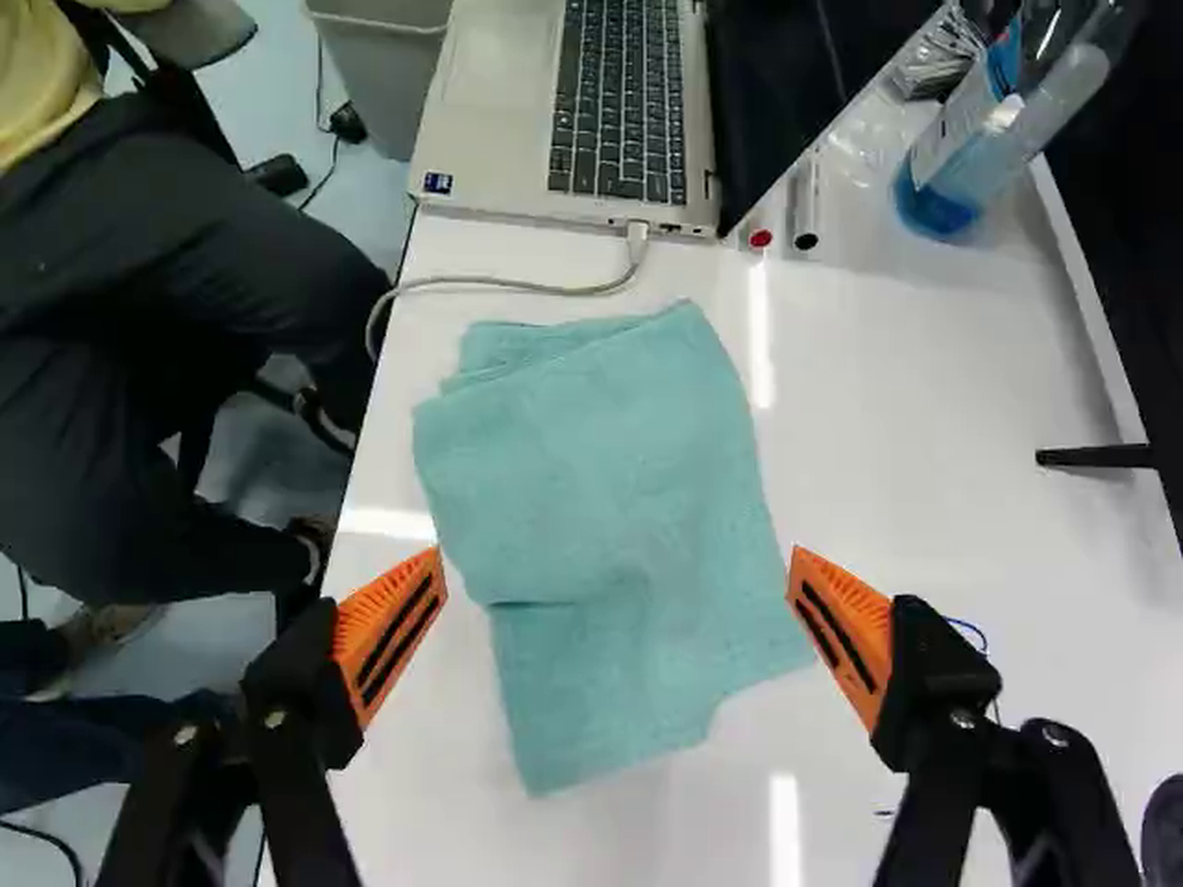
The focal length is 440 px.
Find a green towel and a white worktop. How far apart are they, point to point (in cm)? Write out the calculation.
Green towel: at (603, 536), depth ≈ 21.9 cm
White worktop: at (925, 464), depth ≈ 29.4 cm
Gap across the image ≈ 21.6 cm
Depth gap = 29.4 - 21.9 = 7.5 cm
Distance = √(gap across the image² + depth gap²) = √(21.6² + 7.5²) = 22.9 cm
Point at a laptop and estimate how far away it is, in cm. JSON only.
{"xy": [592, 100], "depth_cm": 35.0}
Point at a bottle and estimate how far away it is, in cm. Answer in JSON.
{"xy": [989, 113], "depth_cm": 28.6}
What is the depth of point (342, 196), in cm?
123.1
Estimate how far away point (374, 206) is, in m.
1.230
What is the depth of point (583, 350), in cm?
27.3
